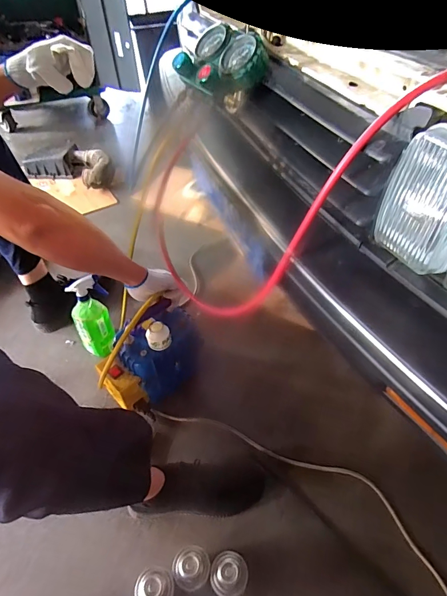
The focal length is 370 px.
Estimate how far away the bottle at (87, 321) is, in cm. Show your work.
Edge pixels: (82, 276), (102, 358)
Real size ≈ 23.7 cm
Size in the image = √((102 - 82)² + (358 - 276)²) = 84 px
Depth = focal length · real size / size in the image = 370 · 23.7 / 84 = 104.4 cm
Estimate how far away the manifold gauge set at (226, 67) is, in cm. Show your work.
Edge pixels: (251, 31), (198, 91)
Real size ≈ 14.4 cm
Size in the image = √((251 - 198)² + (91 - 31)²) = 80 px
Depth = focal length · real size / size in the image = 370 · 14.4 / 80 = 66.6 cm
